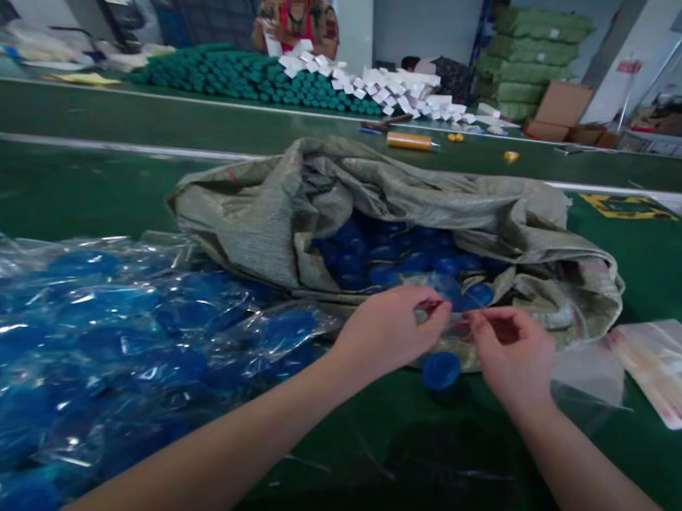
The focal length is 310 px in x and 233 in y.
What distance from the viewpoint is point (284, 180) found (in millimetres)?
456

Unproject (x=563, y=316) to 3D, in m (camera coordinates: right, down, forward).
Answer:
(0.311, 0.115, 0.372)

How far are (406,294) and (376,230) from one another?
0.337 meters

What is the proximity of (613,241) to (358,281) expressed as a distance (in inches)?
24.18

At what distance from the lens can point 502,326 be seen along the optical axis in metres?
0.281

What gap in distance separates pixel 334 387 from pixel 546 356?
0.182 metres

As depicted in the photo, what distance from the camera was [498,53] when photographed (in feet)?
9.706

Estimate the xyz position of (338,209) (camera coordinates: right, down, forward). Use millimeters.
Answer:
(0, -100, 543)

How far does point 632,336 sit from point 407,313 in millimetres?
361

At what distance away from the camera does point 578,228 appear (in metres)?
0.644

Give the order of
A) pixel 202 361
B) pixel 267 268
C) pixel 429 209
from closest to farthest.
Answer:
pixel 202 361 → pixel 267 268 → pixel 429 209

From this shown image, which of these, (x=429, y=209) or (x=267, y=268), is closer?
(x=267, y=268)

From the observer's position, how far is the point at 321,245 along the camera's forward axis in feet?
1.713

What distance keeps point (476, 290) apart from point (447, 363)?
156mm

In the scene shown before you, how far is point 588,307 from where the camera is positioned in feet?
1.305

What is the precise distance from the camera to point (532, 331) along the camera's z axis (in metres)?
0.243

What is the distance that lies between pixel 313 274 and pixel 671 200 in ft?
4.370

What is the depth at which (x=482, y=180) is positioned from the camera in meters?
0.734

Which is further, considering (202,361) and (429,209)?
(429,209)

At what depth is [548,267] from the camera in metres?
0.460

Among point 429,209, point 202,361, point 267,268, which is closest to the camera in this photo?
point 202,361

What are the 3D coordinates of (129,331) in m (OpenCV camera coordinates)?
(-0.195, 0.099, 0.374)
